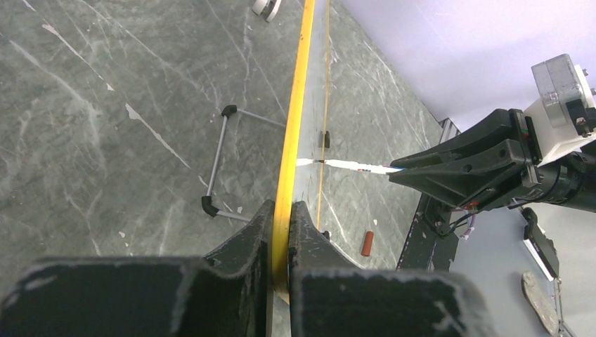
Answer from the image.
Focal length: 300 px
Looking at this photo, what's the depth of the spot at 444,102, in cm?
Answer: It's roughly 81.3 centimeters from the lens.
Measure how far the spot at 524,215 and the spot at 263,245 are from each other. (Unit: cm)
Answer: Close to 105.7 centimeters.
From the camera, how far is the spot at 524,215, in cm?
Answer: 88.8 centimeters.
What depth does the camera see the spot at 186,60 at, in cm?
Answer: Close to 40.1 centimeters.
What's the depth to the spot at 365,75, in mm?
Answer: Estimated at 658 millimeters.
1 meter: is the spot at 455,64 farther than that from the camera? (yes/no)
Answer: no
